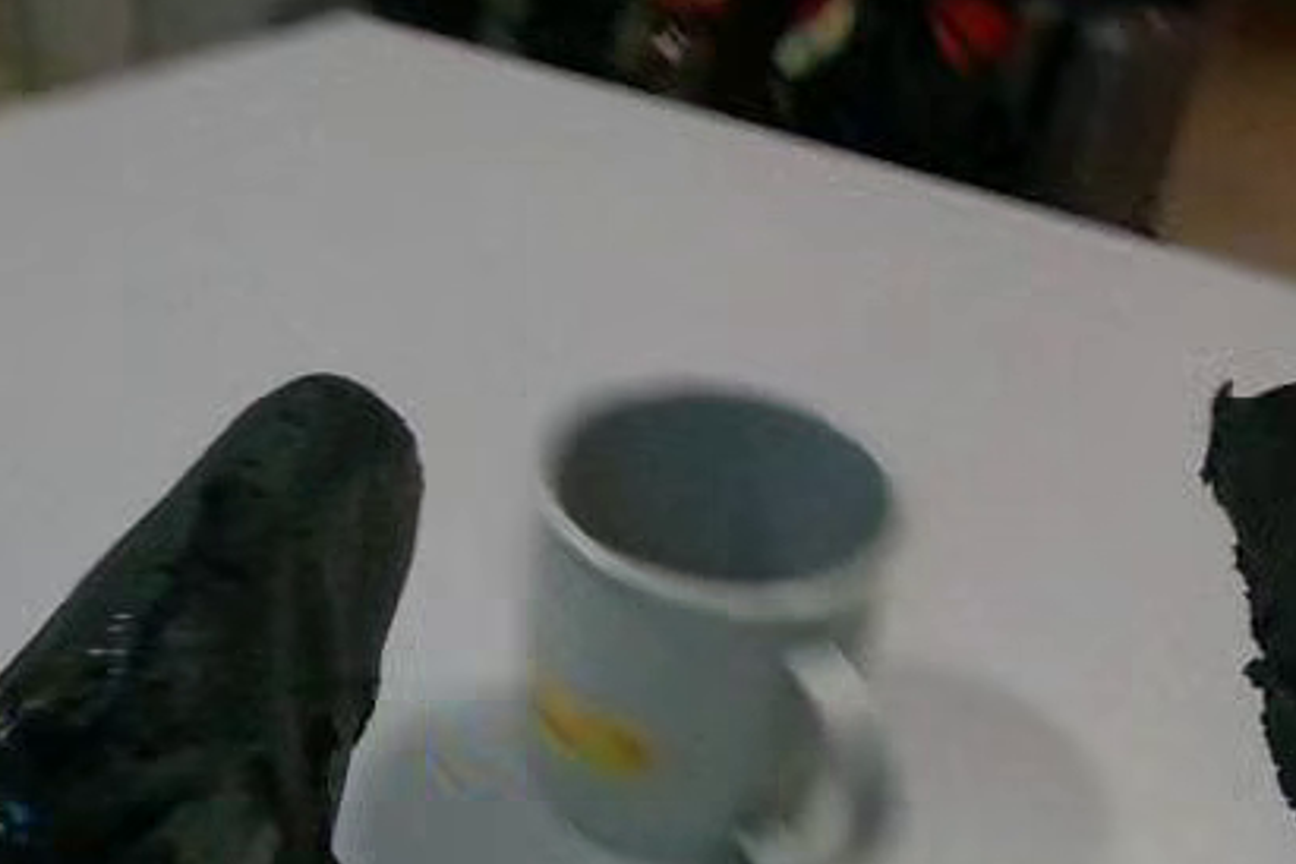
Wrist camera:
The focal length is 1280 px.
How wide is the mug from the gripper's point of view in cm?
~6.8 centimetres
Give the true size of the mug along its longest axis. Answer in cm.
~10.3 centimetres
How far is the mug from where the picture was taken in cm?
~30.1 centimetres
